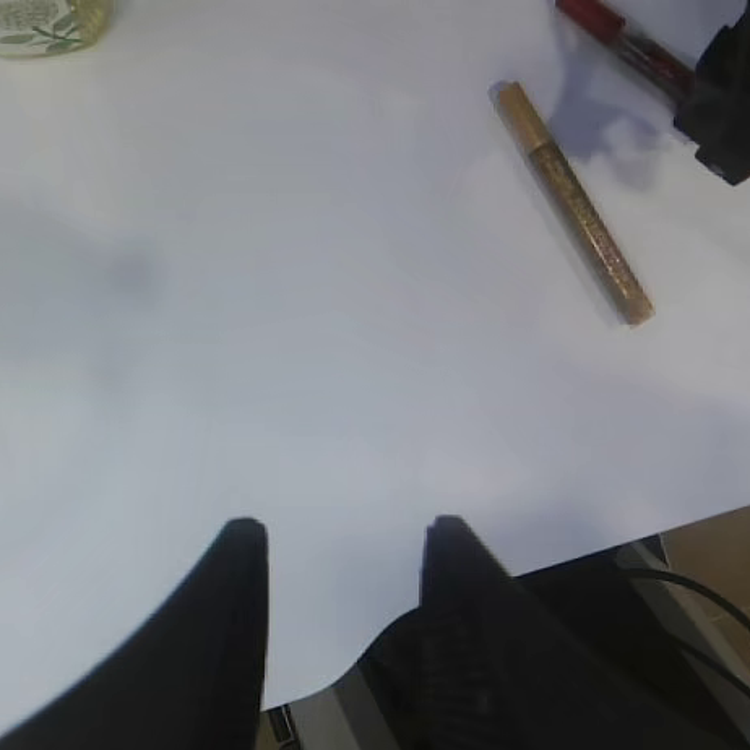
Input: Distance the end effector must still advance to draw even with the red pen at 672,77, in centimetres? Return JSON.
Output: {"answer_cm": 30.8}
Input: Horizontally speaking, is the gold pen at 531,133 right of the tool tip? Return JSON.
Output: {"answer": true}
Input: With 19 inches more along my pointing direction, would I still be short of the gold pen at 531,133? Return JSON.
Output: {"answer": false}
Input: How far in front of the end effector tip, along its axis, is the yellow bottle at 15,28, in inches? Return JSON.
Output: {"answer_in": 9.9}
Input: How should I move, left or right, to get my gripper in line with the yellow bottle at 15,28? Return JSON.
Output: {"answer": "left"}
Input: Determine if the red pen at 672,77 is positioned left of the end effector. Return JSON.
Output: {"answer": false}
